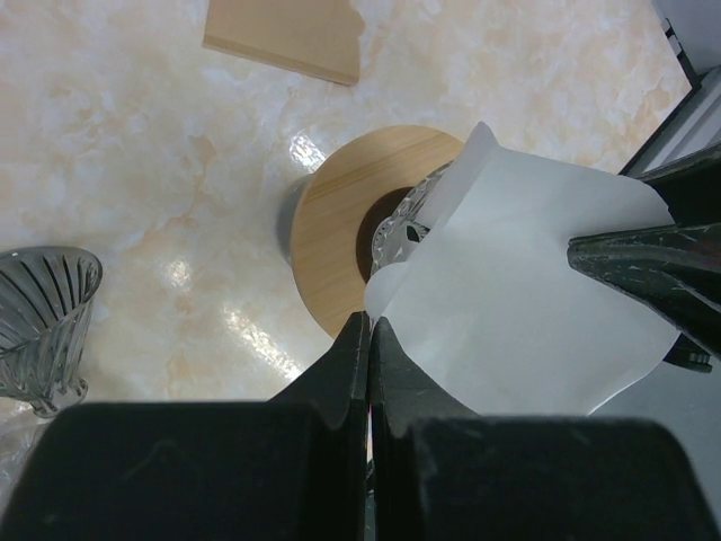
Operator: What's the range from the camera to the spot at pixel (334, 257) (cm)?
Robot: Roughly 20.8 cm
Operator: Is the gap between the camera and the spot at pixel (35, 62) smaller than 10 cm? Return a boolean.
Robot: False
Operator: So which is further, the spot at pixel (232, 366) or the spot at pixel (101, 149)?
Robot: The spot at pixel (232, 366)
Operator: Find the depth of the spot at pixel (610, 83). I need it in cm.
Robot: Roughly 43.5 cm
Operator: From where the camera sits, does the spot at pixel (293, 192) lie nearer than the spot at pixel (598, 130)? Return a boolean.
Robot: True
